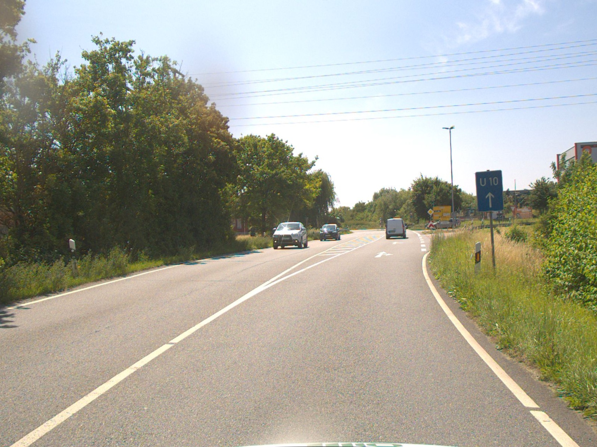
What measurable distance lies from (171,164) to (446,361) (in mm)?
22121

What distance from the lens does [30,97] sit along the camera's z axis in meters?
18.2

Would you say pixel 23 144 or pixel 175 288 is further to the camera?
pixel 23 144

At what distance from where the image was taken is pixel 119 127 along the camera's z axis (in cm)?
2166

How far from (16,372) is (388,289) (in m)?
8.47

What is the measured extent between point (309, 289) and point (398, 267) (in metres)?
6.58

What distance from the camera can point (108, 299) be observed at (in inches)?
463

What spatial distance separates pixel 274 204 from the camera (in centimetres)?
7289

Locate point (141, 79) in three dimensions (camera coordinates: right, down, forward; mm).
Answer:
(-6411, -5646, 24950)

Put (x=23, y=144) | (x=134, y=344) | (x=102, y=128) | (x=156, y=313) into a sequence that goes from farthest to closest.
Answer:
(x=102, y=128) > (x=23, y=144) > (x=156, y=313) > (x=134, y=344)

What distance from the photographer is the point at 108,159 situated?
73.1 feet

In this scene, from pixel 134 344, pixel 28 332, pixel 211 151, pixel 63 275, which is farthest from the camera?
pixel 211 151

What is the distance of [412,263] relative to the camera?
20540mm

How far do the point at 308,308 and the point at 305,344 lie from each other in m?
3.12

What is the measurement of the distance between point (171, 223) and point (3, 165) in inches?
501

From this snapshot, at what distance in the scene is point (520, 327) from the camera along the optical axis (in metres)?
7.49

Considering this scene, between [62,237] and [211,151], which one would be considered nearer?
[62,237]

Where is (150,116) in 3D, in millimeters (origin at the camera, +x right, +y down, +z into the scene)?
(-6643, -4562, 27279)

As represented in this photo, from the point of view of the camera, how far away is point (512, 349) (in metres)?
7.02

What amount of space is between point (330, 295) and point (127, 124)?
1381 centimetres

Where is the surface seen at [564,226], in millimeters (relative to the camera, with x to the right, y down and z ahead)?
(5828, 59, 12967)

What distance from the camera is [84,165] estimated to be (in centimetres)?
2073

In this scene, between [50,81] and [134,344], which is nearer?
[134,344]
